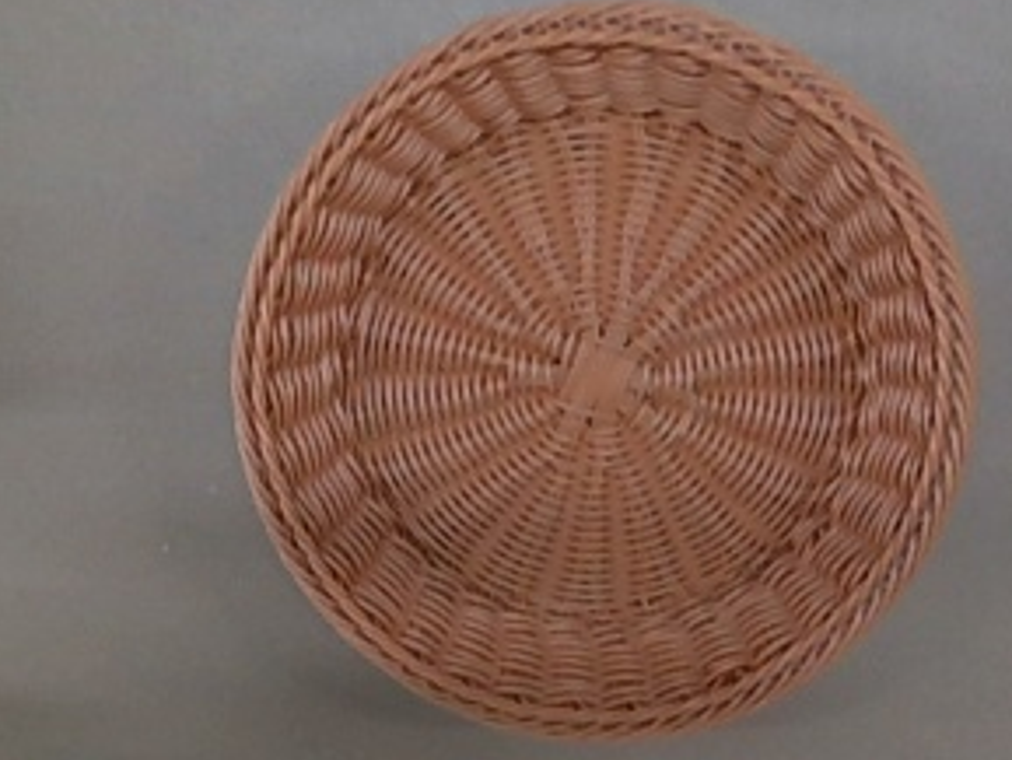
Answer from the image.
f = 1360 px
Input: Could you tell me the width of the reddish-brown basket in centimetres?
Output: 28.9
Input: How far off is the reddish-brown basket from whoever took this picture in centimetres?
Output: 57.5
